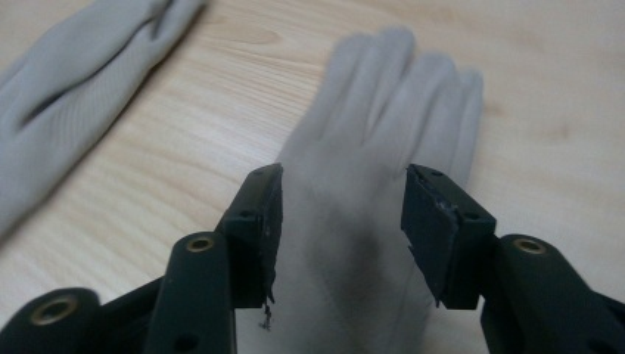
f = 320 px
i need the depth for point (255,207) Roughly 7.7 centimetres.
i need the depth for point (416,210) Roughly 9.3 centimetres.
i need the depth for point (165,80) Roughly 18.8 centimetres.
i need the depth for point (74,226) Roughly 14.8 centimetres.
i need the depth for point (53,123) Roughly 17.5 centimetres.
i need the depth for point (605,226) Roughly 13.5 centimetres.
